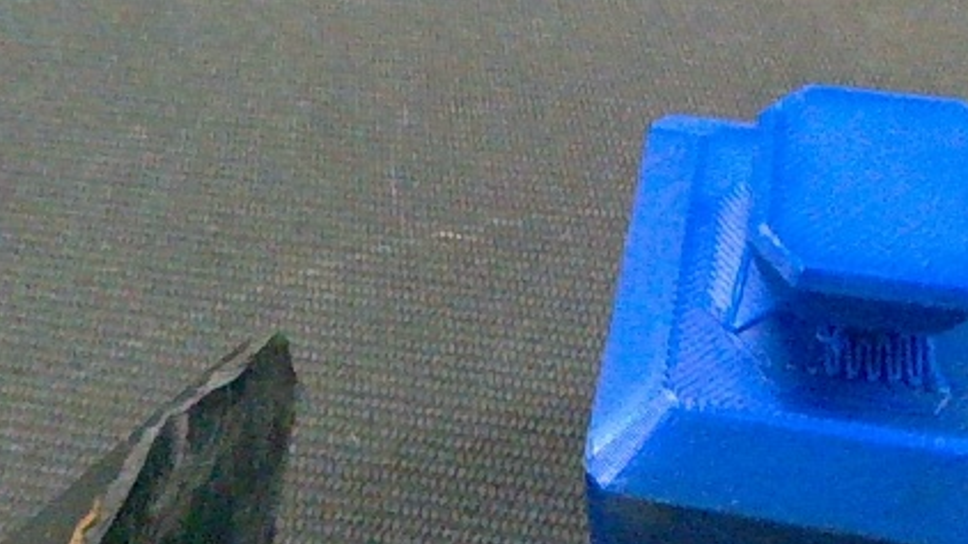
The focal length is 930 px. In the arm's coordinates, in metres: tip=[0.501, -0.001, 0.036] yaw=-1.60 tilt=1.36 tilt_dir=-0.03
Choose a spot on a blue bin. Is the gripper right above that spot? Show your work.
Blue bin: pixel (847, 464)
Where the gripper would land: (670, 371)
Gap right in the picture ~ 0.012 m
Gap up in the picture ~ -0.021 m
Picture right, in the arm's axes = (cos(yaw), sin(yaw)) = (cos(-1.60), sin(-1.60)) = (-0.029, -1.000)
Picture up, in the arm's axes = (-sin(yaw), cos(yaw)) = (1.000, -0.029)
Move = gap right * picture right + gap up * picture up = 0.012 * (-0.029, -1.000) + (-0.021) * (1.000, -0.029) = (-0.021, -0.011) m
Target = tip + move = (0.501, -0.001) + (-0.021, -0.011) = (0.480, -0.012) m
Distance to move = sqrt((-0.021)**2 + (-0.011)**2) = 0.024 m
Lined up (within 0.02 m)? 0.024 >= 0.02, so no
